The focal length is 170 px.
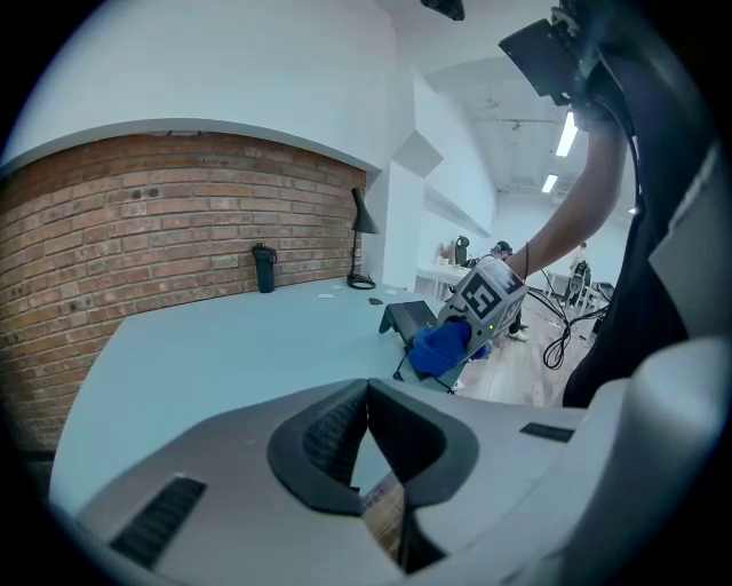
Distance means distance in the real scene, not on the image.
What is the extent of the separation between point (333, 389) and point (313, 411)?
2.3 cm

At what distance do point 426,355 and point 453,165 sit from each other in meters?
2.144

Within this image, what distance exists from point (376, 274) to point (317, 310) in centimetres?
57.2

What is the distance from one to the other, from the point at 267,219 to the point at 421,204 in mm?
1000

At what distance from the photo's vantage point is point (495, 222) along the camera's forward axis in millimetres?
3736

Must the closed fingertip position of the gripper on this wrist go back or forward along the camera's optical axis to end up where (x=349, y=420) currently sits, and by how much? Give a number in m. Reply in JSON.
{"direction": "back", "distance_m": 0.027}

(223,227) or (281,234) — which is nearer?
(223,227)

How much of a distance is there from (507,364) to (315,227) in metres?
1.982

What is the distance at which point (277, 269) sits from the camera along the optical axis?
0.772 meters

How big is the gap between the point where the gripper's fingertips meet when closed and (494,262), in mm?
230

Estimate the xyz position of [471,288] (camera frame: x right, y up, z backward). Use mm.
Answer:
(153, 2, -224)

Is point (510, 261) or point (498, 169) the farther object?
point (498, 169)

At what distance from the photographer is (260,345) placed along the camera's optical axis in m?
0.372

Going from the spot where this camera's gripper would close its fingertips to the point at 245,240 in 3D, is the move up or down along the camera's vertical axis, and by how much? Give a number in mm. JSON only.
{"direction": "up", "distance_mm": 265}

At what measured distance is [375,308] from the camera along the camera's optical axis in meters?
0.639

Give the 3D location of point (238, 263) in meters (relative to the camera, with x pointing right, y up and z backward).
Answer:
(-0.538, 0.115, -0.642)

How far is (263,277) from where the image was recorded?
681 mm

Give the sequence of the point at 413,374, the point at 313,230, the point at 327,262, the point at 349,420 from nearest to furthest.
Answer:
the point at 349,420 < the point at 413,374 < the point at 313,230 < the point at 327,262

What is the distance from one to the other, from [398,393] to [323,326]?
428 mm

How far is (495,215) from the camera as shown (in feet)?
12.168

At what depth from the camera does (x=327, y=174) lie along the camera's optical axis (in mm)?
810

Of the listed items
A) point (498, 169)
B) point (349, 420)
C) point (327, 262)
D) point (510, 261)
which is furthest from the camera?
point (498, 169)

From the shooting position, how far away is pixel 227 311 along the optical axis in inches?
19.84

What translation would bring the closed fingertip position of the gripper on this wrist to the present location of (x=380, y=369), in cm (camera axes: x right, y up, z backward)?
(2.5, -11.0, -23.0)

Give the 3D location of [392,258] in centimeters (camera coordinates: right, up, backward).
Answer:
(17.9, 20.5, -106.8)

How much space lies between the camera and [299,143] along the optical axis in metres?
0.587

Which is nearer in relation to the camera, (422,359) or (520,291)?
(520,291)
